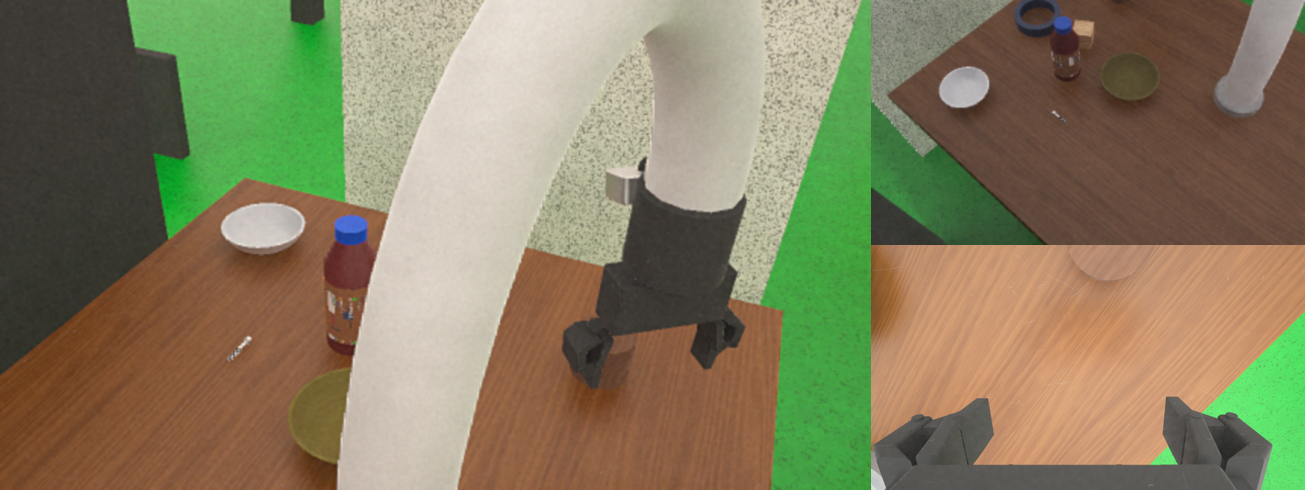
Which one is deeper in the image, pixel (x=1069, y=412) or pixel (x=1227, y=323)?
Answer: pixel (x=1069, y=412)
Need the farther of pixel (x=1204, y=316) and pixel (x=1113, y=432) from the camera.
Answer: pixel (x=1113, y=432)
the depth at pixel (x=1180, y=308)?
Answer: roughly 204 mm
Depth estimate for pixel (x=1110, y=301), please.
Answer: roughly 203 mm
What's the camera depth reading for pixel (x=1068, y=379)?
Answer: roughly 227 mm
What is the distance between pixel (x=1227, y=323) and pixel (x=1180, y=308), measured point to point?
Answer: roughly 43 mm
